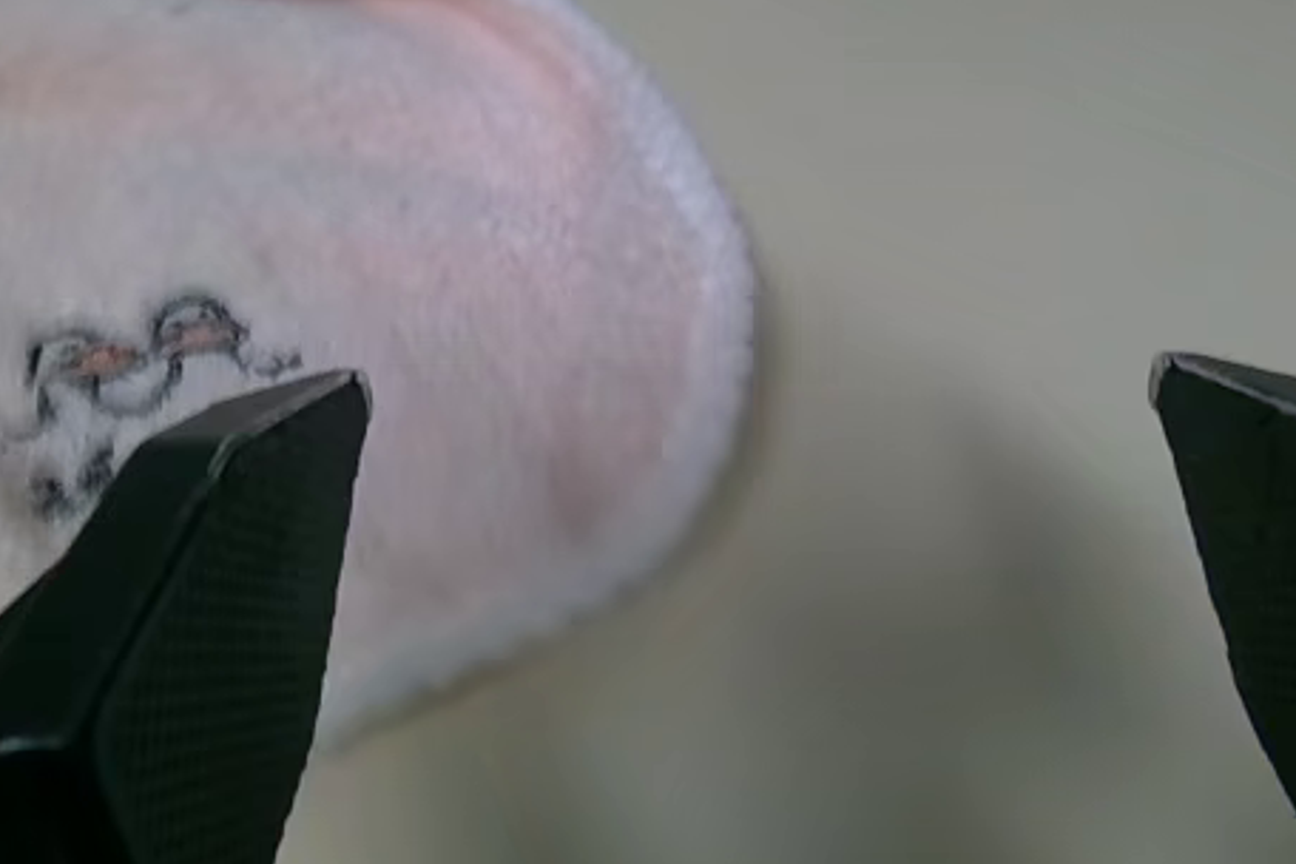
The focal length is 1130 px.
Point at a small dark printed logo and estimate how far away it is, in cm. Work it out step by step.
Location: (103, 385)
Endpoints: (14, 455), (231, 310)
Apparent span = √((231 - 14)² + (455 - 310)²) = 261 px
True span ≈ 3.5 cm
Distance from the camera = focal length · true span / apparent span = 1130 · 3.5 / 261 = 15.2 cm
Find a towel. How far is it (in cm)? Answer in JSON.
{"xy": [129, 143], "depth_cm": 18.6}
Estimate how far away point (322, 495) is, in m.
0.091
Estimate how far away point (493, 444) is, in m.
0.161
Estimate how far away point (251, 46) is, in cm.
21.0
